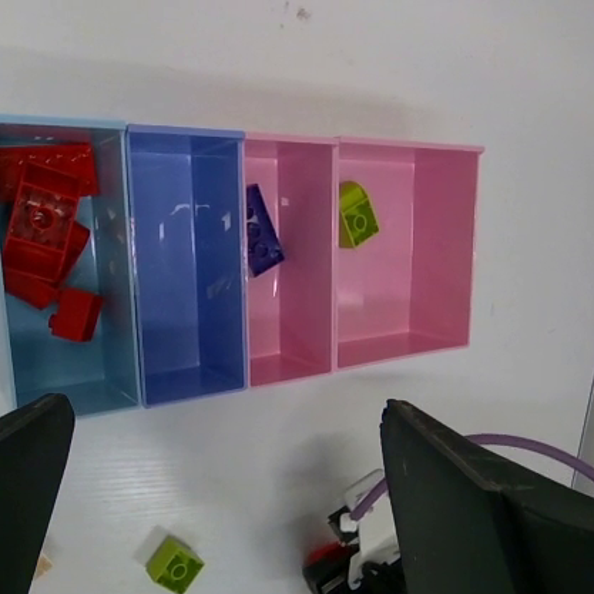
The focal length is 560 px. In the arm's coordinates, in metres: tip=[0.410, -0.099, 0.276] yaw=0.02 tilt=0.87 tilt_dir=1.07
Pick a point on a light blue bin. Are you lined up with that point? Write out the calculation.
Light blue bin: pixel (94, 373)
Going straight down, the gripper lands at: (35, 318)
Offset right in the image ≈ 0.039 m
Offset up in the image ≈ -0.042 m
Image right, in the arm's axes = (cos(yaw), sin(yaw)) = (cos(0.02), sin(0.02)) = (1.000, 0.020)
Image up, in the arm's axes = (-sin(yaw), cos(yaw)) = (-0.020, 1.000)
Move = offset right × image right + offset up × image up = 0.039 × (1.000, 0.020) + (-0.042) × (-0.020, 1.000) = (0.040, -0.041) m
Target = tip + move = (0.410, -0.099) + (0.040, -0.041) = (0.450, -0.140) m
Distance to move = √(0.040² + (-0.041)²) = 0.057 m
Lined up (within 0.02 m)? 0.057 ≥ 0.02, so no
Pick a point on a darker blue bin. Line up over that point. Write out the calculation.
Darker blue bin: pixel (183, 170)
Going straight down, the gripper lands at: (35, 318)
Offset right in the image ≈ 0.106 m
Offset up in the image ≈ 0.103 m
Image right, in the arm's axes = (cos(yaw), sin(yaw)) = (cos(0.02), sin(0.02)) = (1.000, 0.020)
Image up, in the arm's axes = (-sin(yaw), cos(yaw)) = (-0.020, 1.000)
Move = offset right × image right + offset up × image up = 0.106 × (1.000, 0.020) + 0.103 × (-0.020, 1.000) = (0.104, 0.105) m
Target = tip + move = (0.410, -0.099) + (0.104, 0.105) = (0.514, 0.006) m
Distance to move = √(0.104² + 0.105²) = 0.148 m
Lined up already (within 0.02 m)? 0.148 ≥ 0.02, so no
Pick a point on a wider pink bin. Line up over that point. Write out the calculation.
Wider pink bin: pixel (402, 285)
Going straight down, the gripper lands at: (35, 318)
Offset right in the image ≈ 0.331 m
Offset up in the image ≈ 0.015 m
Image right, in the arm's axes = (cos(yaw), sin(yaw)) = (cos(0.02), sin(0.02)) = (1.000, 0.020)
Image up, in the arm's axes = (-sin(yaw), cos(yaw)) = (-0.020, 1.000)
Move = offset right × image right + offset up × image up = 0.331 × (1.000, 0.020) + 0.015 × (-0.020, 1.000) = (0.331, 0.022) m
Target = tip + move = (0.410, -0.099) + (0.331, 0.022) = (0.741, -0.077) m
Distance to move = √(0.331² + 0.022²) = 0.332 m
Lined up already (within 0.02 m)? 0.332 ≥ 0.02, so no
